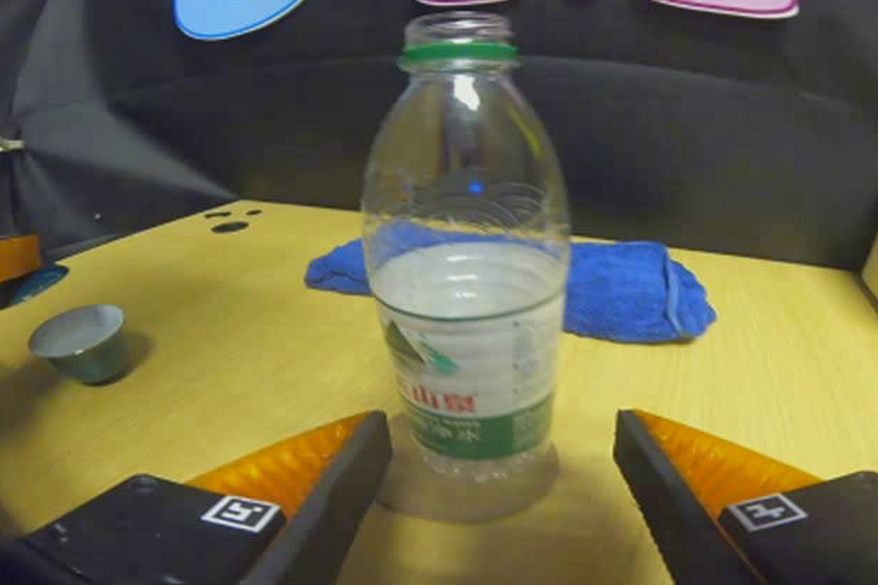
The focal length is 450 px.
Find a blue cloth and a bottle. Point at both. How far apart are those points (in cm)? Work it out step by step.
Blue cloth: at (635, 301), depth ≈ 35.5 cm
Bottle: at (465, 202), depth ≈ 11.8 cm
Offset across the image ≈ 13.1 cm
Depth offset = 35.5 - 11.8 = 23.7 cm
Straight-line distance = sqrt(offset across the image^2 + depth offset^2) = sqrt(13.1^2 + 23.7^2) = 27.1 cm
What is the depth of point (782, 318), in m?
0.34
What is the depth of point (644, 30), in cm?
36.4
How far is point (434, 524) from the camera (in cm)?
16.6
